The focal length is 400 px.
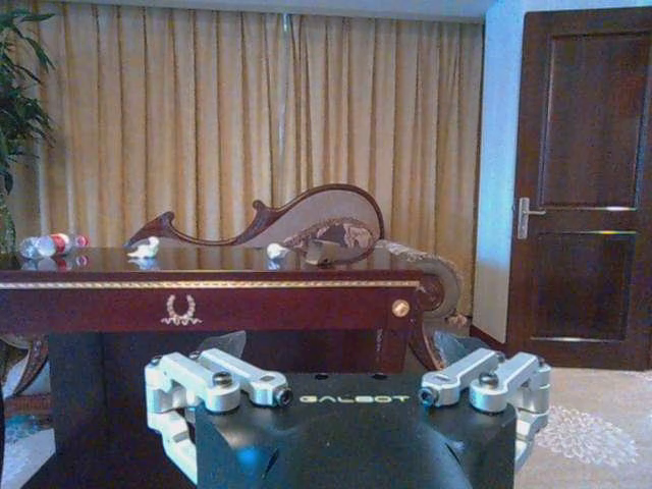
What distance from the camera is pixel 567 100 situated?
2188 mm

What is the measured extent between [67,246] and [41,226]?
216.1 cm

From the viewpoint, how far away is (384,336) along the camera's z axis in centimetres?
100.5

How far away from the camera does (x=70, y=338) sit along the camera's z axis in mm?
1313

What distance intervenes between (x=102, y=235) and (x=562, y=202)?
10.098 ft

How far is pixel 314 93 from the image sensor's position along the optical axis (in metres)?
2.990

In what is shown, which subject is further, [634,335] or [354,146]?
[354,146]

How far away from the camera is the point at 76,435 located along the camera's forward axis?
1.345 m

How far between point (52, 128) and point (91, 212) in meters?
0.630

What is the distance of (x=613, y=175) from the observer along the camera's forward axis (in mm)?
2188

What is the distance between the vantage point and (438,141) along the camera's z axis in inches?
123.23

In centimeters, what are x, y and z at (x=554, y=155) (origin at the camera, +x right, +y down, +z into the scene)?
(130.2, -51.6, 221.9)

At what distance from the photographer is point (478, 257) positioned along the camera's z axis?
9.132ft

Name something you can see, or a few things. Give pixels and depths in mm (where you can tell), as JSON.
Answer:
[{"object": "bottle", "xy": [51, 246], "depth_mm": 1108}, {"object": "table", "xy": [205, 295], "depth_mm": 952}, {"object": "scrap", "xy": [146, 248]}]

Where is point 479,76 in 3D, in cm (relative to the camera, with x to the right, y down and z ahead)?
(122.9, -133.6, 310.2)

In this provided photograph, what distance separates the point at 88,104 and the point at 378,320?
2844 mm

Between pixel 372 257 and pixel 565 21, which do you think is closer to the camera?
pixel 372 257

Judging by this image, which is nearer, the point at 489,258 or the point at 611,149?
the point at 611,149
